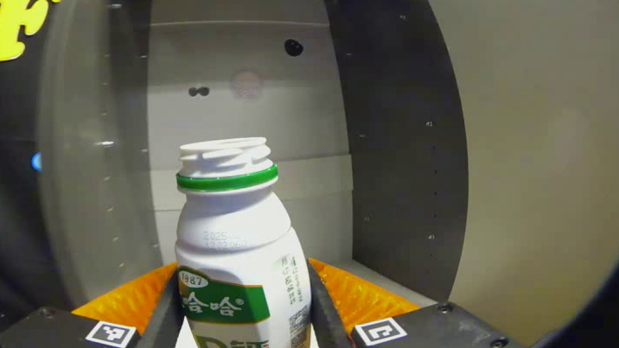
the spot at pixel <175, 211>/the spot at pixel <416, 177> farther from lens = the spot at pixel <175, 211>
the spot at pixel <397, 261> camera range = 41.2 cm
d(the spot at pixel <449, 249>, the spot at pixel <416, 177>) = 12.1 cm
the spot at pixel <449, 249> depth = 30.2 cm
